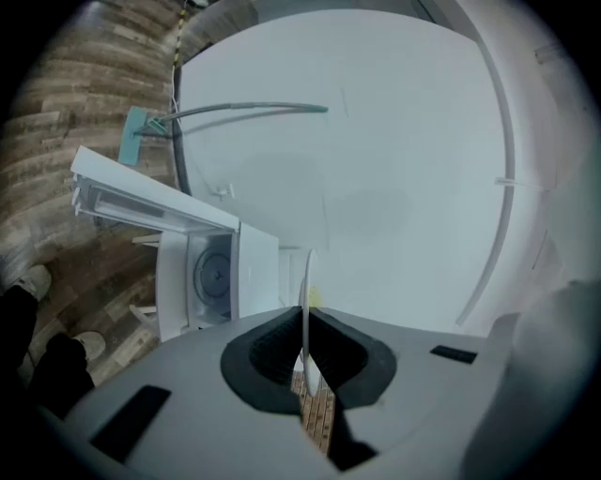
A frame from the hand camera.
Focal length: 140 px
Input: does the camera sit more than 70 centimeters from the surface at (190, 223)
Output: No.
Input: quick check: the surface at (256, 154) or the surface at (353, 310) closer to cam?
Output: surface at (256, 154)
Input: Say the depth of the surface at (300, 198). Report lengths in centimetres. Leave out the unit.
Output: 64.0
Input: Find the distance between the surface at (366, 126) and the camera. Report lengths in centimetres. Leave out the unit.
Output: 46.8
